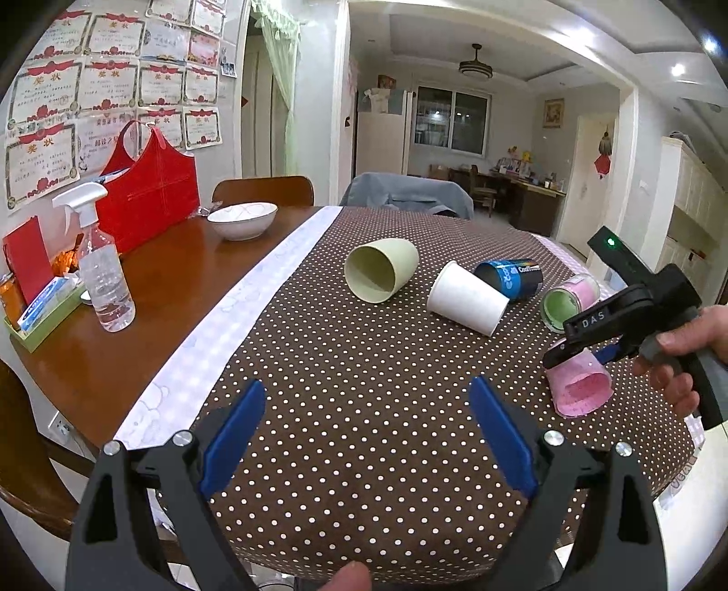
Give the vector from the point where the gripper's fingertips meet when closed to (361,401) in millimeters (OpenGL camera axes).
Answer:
(-4, -49, -104)

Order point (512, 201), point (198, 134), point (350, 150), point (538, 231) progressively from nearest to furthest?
point (198, 134) → point (350, 150) → point (538, 231) → point (512, 201)

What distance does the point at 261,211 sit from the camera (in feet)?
2.077

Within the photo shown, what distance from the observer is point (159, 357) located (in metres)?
0.255

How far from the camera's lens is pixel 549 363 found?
0.233 meters

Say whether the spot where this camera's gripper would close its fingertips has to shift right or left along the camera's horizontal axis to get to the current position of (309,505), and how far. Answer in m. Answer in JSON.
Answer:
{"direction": "left", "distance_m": 0.038}

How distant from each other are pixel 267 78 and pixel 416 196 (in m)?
1.876

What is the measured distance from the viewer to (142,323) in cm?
30.2

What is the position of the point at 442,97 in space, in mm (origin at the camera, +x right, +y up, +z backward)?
(1348, 3641, -3780)

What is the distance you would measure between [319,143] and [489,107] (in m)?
3.732

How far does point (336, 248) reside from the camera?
0.531 meters

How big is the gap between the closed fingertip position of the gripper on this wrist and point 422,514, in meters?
0.115

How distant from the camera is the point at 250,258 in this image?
1.583ft

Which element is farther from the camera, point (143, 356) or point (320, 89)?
point (320, 89)

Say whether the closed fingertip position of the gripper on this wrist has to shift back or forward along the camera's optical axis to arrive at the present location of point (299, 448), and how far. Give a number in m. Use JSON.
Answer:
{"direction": "forward", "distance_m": 0.062}

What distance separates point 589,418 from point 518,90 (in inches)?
220.87

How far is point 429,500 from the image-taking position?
0.515 feet

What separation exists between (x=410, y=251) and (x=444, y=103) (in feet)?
16.608

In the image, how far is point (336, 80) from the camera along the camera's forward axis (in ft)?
5.802

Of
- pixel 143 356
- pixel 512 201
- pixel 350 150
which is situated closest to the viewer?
pixel 143 356

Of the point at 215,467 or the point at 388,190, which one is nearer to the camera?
the point at 215,467

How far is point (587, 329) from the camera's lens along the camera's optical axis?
17.7 cm

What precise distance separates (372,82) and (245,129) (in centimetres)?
249.8

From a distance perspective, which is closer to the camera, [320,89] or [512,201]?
[320,89]

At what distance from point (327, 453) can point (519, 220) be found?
4.119 m

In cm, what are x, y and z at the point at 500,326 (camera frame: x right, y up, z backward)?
(18.0, -2.9, -34.4)

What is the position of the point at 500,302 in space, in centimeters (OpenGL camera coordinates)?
(15.4, 0.3, -29.7)
